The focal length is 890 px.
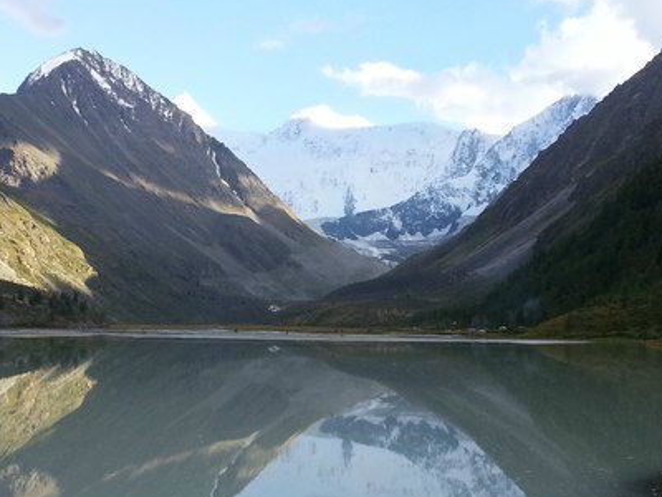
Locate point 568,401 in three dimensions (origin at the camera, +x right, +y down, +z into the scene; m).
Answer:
(17.25, 11.24, 64.85)

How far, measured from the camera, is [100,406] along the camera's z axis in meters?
61.9

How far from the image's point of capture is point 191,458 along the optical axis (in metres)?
44.5

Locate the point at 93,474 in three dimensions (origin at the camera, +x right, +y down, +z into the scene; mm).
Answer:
(-10511, 10013, 38331)

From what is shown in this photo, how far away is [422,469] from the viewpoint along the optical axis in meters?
42.8

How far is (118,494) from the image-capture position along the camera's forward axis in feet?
115

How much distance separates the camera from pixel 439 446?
1927 inches

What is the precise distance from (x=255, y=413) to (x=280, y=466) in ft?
67.5

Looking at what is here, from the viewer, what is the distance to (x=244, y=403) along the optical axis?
69.2 metres

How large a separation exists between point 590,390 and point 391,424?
22.2m

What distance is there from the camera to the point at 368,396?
74330 mm

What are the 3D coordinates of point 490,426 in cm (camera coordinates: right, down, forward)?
(994, 1116, 5523)

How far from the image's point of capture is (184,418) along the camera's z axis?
58.6 m

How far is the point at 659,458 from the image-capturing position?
137ft

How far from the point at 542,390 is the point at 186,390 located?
3020 centimetres

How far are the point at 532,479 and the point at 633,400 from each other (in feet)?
92.0

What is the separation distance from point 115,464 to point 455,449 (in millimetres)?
18170
